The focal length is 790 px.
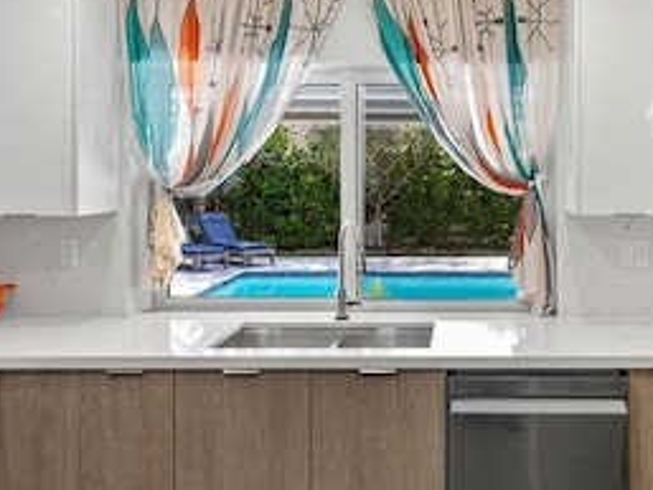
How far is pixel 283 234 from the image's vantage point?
3.53 meters

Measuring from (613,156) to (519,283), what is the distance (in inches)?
27.9

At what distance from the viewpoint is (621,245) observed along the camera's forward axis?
3.08 m

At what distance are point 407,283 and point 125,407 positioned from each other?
124 centimetres

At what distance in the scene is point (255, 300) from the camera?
349 cm

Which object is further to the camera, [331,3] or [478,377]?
[331,3]

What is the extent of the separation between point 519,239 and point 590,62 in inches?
32.6

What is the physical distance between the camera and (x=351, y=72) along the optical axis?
3.34m

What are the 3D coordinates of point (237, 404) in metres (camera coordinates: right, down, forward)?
(-0.26, 0.50, 2.72)

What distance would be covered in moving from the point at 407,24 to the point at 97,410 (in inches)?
71.1

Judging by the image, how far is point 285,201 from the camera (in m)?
3.52

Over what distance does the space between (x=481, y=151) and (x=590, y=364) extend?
1.04 m

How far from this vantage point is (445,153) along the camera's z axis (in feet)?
10.9

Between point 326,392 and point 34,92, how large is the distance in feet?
5.09

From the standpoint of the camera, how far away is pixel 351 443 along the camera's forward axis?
8.75ft

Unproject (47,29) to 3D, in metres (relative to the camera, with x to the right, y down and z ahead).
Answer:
(-1.01, -0.81, 3.08)

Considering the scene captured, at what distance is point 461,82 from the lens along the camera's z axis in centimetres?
316

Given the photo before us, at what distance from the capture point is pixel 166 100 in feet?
11.1

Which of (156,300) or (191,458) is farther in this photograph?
(156,300)

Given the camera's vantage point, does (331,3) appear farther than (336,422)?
Yes

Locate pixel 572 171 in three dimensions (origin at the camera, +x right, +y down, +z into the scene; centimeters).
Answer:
(94, -28, 289)
